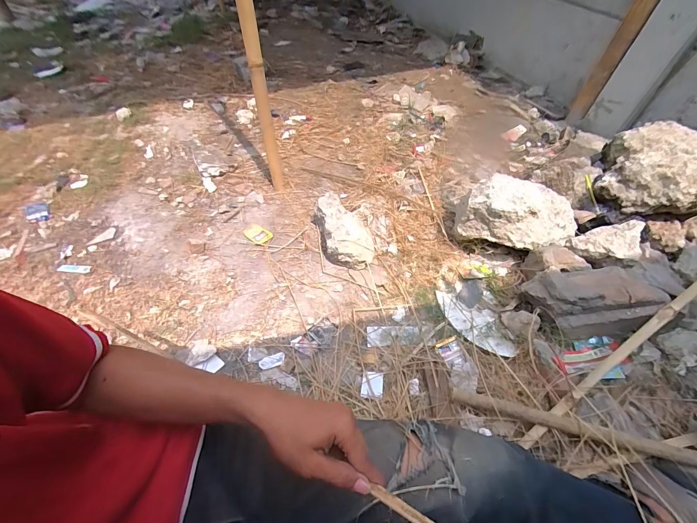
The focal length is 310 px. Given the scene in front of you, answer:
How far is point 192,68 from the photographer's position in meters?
1.86

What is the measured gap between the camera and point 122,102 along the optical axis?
1.57 metres

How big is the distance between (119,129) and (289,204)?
921 millimetres

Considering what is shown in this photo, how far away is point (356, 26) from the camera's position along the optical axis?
229.0 cm

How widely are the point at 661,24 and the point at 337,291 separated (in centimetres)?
151.0

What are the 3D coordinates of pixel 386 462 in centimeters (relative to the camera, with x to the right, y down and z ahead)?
(5.2, 27.8, 42.7)

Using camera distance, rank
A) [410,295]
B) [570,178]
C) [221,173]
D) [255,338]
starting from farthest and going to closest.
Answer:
1. [221,173]
2. [570,178]
3. [410,295]
4. [255,338]

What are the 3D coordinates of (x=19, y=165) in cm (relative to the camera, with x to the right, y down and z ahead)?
(-135.8, -39.5, 127.9)

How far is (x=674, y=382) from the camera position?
75.9 cm

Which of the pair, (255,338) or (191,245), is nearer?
(255,338)

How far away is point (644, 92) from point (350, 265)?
4.507ft

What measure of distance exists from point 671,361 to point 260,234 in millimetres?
1240

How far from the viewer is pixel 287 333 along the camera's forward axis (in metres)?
0.91

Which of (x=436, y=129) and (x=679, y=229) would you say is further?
(x=436, y=129)

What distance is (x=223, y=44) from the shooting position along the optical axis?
2028 mm

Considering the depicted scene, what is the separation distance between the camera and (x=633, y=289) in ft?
2.57

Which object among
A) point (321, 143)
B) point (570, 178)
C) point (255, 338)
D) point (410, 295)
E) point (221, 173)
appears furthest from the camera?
point (321, 143)

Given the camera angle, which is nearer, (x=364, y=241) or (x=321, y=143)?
(x=364, y=241)

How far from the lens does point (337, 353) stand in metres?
0.86

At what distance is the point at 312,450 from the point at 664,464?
836mm

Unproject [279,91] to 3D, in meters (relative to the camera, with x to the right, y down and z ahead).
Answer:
(-0.389, -0.950, 1.736)

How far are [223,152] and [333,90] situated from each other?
74.5cm

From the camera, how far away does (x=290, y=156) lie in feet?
4.62
